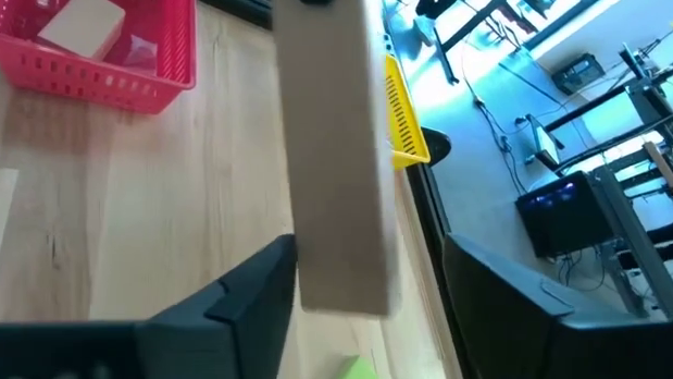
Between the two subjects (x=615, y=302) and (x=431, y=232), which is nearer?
(x=431, y=232)

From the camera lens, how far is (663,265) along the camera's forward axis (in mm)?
2305

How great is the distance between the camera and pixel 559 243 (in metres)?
2.48

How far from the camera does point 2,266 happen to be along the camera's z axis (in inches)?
7.40

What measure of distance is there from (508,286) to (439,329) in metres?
0.32

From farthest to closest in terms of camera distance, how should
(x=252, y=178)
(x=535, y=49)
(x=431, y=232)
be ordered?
(x=535, y=49) > (x=431, y=232) > (x=252, y=178)

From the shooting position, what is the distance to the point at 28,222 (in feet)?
0.66

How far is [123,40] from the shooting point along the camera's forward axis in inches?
11.09

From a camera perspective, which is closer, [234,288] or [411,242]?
[234,288]

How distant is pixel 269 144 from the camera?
332mm

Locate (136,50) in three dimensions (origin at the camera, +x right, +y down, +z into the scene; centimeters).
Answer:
(-16.3, -11.3, 28.6)

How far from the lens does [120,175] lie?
242 millimetres

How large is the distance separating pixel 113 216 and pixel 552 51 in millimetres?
5387

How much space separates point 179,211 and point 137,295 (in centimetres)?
6.3

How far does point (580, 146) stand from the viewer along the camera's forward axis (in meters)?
3.43

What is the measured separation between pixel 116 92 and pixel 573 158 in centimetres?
371.2

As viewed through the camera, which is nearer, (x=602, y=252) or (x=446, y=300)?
(x=446, y=300)

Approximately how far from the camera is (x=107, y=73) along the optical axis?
0.22 m

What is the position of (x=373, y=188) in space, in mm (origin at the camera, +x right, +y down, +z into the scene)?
(10, 0, 91)

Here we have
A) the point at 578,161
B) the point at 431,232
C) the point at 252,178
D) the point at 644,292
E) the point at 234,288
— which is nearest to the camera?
the point at 234,288

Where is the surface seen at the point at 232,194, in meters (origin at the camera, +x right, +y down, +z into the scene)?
(-0.084, 0.004, 0.286)

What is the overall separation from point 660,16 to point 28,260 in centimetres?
552.5

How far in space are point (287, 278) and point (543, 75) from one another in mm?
5422
